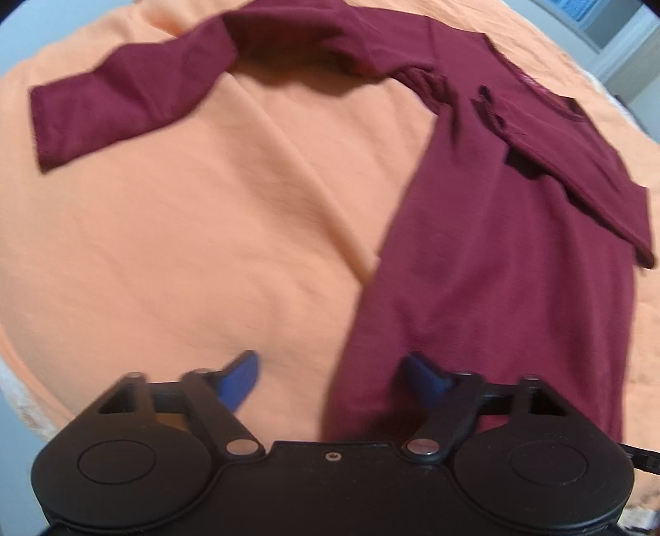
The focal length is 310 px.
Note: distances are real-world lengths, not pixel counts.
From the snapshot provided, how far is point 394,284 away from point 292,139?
0.414 ft

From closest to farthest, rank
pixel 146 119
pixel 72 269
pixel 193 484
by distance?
1. pixel 193 484
2. pixel 72 269
3. pixel 146 119

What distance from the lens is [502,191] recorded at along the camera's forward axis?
221mm

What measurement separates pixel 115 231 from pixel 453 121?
0.27 metres

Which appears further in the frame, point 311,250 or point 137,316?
point 311,250

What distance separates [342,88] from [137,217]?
0.19m

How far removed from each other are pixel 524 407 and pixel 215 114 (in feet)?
0.77

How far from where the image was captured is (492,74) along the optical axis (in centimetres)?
28.0

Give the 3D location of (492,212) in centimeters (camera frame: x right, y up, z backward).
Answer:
(11.7, 5.4, -20.8)

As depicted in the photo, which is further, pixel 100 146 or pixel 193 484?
pixel 100 146

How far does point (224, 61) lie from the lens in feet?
0.58

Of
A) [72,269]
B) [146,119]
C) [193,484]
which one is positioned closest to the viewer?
[193,484]

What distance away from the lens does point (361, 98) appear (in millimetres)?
230

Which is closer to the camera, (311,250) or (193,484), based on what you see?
(193,484)

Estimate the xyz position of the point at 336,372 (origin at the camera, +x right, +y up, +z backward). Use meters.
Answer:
(0.000, -0.048, -0.164)

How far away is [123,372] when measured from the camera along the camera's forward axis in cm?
13.4

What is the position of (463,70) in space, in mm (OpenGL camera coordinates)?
(143, 241, -267)

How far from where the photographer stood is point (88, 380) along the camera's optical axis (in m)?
0.13

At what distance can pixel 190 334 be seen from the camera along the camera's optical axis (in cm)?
14.9

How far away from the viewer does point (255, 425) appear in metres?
0.15

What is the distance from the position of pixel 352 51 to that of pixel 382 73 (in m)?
0.05

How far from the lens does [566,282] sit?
18.9 cm
